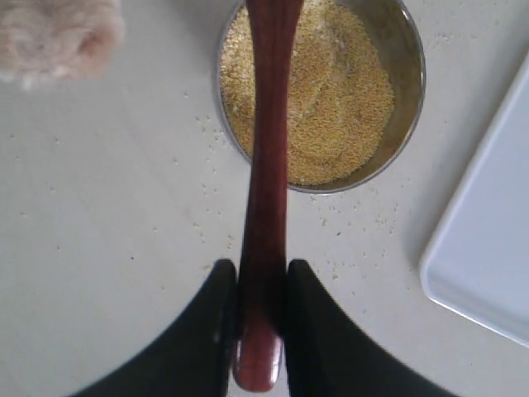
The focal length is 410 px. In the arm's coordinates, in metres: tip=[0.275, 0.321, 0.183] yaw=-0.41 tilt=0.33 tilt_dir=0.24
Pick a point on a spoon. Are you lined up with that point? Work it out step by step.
Spoon: at (269, 124)
Spot straight below the gripper: (261, 289)
Error right in the picture ≈ 0.000 m
Error up in the picture ≈ 0.048 m
Picture right, in the arm's axes = (cos(yaw), sin(yaw)) = (cos(-0.41), sin(-0.41)) = (0.917, -0.399)
Picture up, in the arm's axes = (-sin(yaw), cos(yaw)) = (0.399, 0.917)
Move = error right · picture right + error up · picture up = 0.000 · (0.917, -0.399) + 0.048 · (0.399, 0.917) = (0.019, 0.044) m
Goal = tip + move = (0.275, 0.321) + (0.019, 0.044) = (0.294, 0.365) m
Length of the move = √(0.019² + 0.044²) = 0.048 m
Lined up (within 0.02 m)? 0.048 ≥ 0.02, so no
